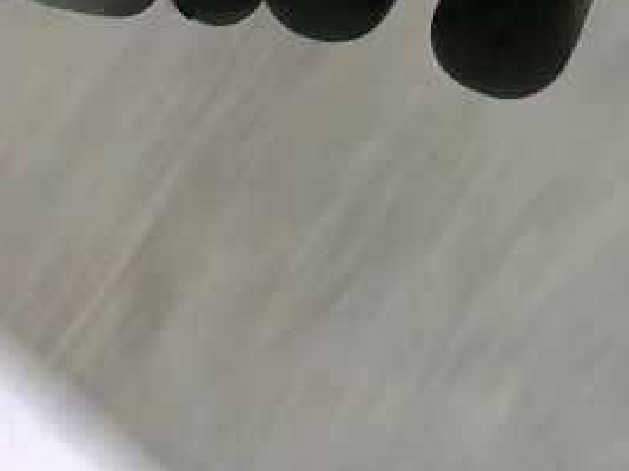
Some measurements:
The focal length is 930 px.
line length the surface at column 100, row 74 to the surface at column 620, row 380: 15.0 inches
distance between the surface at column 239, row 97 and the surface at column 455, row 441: 9.9 inches
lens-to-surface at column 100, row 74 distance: 24.9 inches
